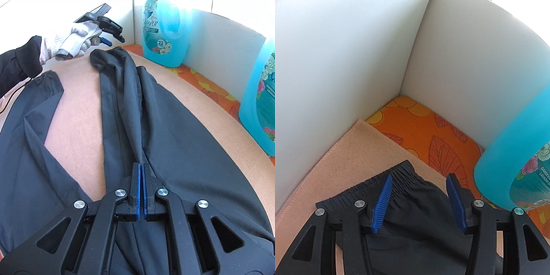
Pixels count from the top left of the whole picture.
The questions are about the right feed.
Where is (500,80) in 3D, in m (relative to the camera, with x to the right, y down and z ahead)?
(0.116, -0.077, 0.149)

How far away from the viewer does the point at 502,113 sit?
177mm

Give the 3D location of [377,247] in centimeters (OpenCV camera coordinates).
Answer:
(-3.9, 11.7, 11.3)

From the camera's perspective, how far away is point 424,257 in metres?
0.111

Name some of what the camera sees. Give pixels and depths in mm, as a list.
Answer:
- orange floral cloth [422,128]: 224 mm

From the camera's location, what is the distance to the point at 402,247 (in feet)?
0.387

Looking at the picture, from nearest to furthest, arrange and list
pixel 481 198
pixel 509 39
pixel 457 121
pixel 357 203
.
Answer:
pixel 357 203
pixel 509 39
pixel 481 198
pixel 457 121

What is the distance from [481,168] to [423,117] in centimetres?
12.6

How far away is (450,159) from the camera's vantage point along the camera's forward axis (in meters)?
0.207

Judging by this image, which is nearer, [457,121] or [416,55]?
[416,55]

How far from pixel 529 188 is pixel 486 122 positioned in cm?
12.6

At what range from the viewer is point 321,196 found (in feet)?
0.418

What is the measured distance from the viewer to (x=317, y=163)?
0.144 m

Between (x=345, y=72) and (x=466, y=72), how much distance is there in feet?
0.502

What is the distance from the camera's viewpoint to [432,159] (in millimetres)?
199

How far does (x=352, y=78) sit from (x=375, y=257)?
0.189m

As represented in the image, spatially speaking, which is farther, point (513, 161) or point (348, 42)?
point (513, 161)

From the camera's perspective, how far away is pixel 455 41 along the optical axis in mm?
146
